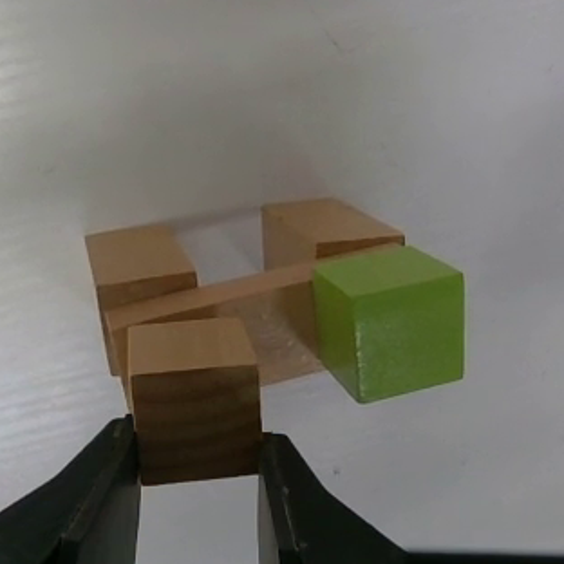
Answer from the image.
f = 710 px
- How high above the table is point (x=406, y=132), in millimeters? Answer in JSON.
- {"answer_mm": 0}
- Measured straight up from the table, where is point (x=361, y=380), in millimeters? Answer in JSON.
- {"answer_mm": 87}
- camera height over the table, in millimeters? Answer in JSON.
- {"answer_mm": 212}
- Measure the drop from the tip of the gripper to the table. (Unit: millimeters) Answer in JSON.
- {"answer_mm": 84}
